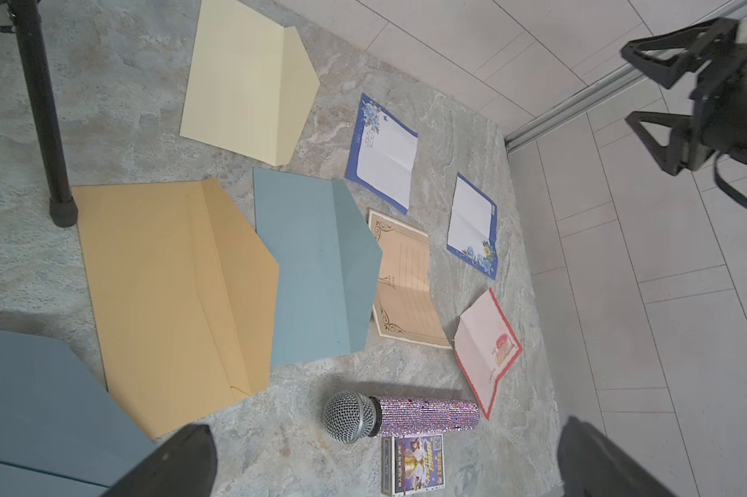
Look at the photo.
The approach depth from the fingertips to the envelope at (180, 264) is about 247 millimeters.
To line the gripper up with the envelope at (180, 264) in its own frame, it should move 204 millimeters to the left and 109 millimeters down.
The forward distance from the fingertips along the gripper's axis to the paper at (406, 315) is 336 millimeters.
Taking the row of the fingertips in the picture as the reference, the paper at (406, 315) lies above it.
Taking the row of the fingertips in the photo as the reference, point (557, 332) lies above it.
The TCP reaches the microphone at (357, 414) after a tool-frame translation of 32 millimeters to the left, 252 millimeters down and 201 millimeters forward.
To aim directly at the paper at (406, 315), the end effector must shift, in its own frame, down.
